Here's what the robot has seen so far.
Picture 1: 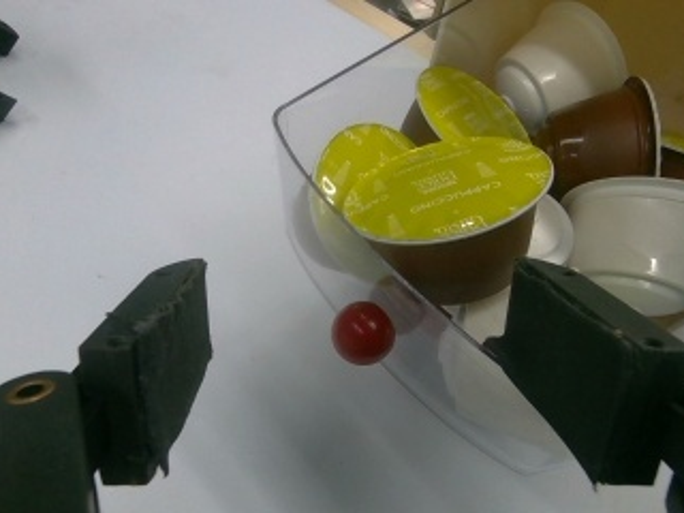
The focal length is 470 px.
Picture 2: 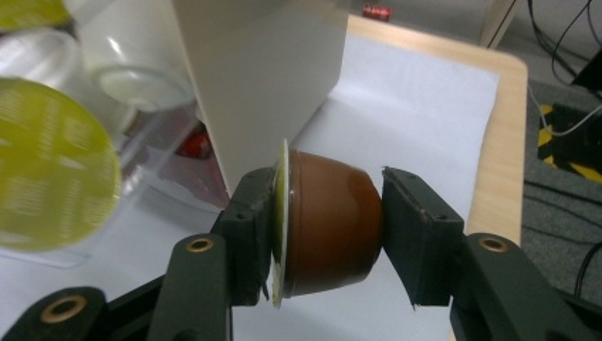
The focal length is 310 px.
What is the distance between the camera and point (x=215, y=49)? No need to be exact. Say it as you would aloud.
twelve centimetres
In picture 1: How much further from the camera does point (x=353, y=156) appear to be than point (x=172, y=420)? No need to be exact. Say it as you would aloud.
seven centimetres
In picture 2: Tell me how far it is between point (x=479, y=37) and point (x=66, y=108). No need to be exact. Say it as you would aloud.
one hundred eighty-one centimetres
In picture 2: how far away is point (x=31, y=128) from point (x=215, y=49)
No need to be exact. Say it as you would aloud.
seven centimetres
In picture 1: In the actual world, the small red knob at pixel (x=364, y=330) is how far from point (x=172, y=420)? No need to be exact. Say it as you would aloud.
five centimetres
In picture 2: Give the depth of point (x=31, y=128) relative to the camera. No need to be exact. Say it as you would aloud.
ten centimetres
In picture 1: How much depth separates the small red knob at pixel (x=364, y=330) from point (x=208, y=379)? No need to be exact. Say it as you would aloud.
twelve centimetres
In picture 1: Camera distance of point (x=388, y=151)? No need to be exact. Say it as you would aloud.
fifteen centimetres
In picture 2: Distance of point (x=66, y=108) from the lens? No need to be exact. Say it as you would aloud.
eleven centimetres
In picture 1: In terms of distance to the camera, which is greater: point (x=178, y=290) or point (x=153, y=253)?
point (x=153, y=253)
